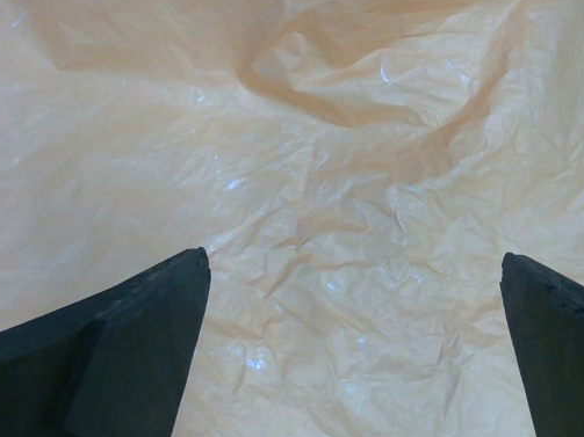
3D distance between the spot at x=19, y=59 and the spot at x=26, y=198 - 10.2 cm
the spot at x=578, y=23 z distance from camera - 35.3 cm
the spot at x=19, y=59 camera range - 38.3 cm
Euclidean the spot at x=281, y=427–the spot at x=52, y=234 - 20.4 cm
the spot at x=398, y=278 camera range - 37.1 cm
